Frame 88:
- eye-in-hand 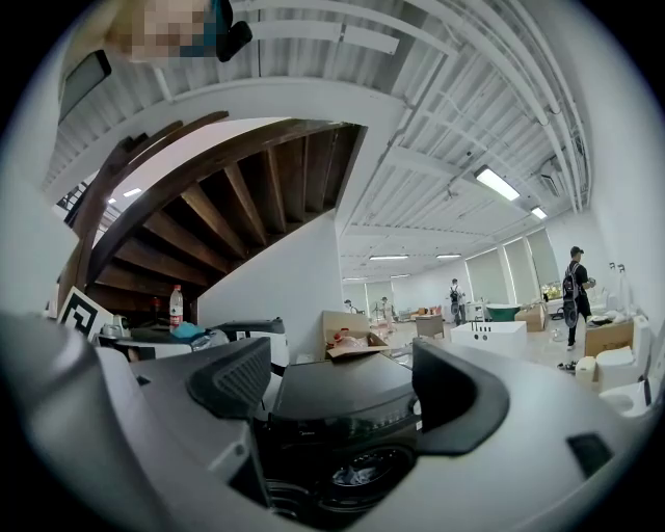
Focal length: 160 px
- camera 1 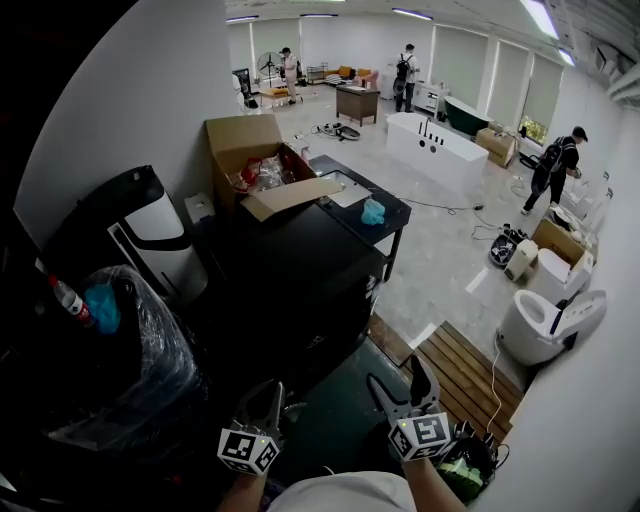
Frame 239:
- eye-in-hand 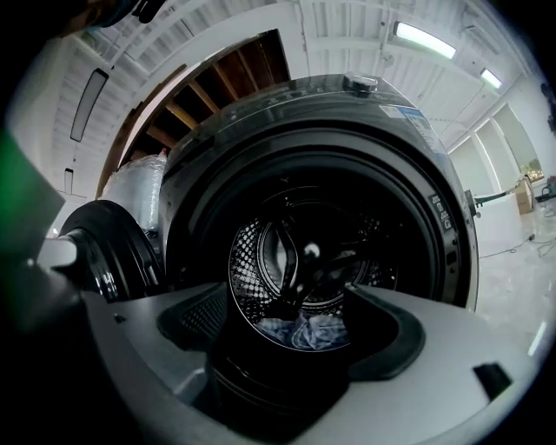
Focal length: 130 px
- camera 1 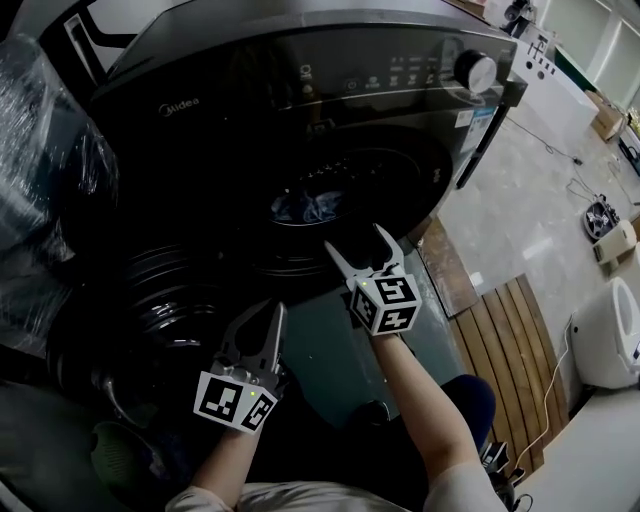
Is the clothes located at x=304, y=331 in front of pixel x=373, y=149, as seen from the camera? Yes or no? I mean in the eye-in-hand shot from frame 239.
no
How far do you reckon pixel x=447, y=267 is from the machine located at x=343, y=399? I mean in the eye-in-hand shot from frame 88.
approximately 19.6 ft
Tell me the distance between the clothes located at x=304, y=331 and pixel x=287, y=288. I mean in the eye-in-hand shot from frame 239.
approximately 1.2 ft
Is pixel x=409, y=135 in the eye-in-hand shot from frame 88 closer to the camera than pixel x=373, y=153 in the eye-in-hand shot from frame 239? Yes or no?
no
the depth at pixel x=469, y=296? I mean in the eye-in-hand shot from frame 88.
approximately 14.0 ft
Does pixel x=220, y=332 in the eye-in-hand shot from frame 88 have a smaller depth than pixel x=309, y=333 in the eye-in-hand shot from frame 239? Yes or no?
no
